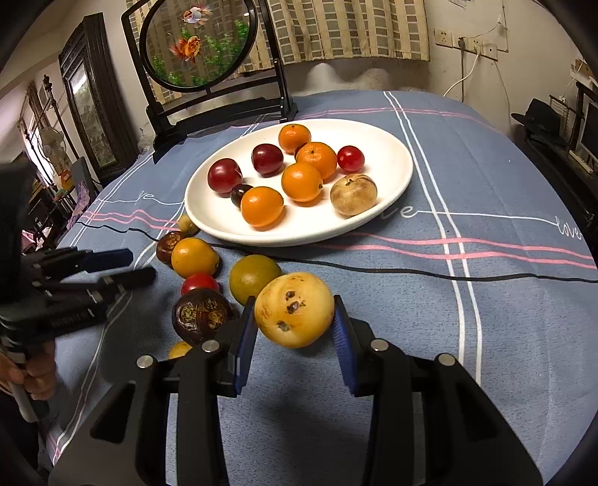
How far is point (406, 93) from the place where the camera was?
16.68 inches

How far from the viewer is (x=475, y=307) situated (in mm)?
116

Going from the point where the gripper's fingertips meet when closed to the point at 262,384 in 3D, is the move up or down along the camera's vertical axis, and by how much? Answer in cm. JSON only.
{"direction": "down", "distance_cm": 5.0}

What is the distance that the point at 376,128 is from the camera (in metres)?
0.262

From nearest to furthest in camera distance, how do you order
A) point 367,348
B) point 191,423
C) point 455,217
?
point 191,423 < point 367,348 < point 455,217

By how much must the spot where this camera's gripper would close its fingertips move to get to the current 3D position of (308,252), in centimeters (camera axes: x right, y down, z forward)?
(0.9, -2.9, 5.3)

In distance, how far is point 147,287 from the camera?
0.197 meters

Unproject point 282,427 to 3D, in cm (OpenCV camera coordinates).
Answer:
(-0.8, 10.6, 10.1)

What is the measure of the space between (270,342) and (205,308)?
0.158 feet

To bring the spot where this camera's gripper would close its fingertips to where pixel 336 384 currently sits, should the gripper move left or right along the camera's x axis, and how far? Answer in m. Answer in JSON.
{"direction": "right", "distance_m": 0.022}

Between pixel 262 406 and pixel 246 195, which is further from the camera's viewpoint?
pixel 246 195

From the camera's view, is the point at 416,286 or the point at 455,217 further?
the point at 455,217

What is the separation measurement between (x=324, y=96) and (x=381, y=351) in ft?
1.965

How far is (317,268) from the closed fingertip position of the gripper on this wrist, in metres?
0.048

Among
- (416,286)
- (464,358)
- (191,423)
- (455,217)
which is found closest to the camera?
(191,423)

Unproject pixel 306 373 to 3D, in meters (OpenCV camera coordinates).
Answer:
(0.006, 0.078, 0.123)

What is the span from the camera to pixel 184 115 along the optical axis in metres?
1.104

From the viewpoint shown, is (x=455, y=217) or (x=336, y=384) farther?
(x=455, y=217)

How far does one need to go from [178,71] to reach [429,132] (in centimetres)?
53.0

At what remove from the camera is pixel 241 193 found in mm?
216

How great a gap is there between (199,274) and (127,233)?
0.612ft

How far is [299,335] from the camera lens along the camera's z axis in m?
0.099

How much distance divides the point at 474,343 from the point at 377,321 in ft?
0.231

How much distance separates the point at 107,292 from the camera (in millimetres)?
111

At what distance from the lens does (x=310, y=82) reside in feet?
2.883

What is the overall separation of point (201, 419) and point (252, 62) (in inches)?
42.25

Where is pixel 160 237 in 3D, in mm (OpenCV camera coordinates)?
(-168, -8, 249)
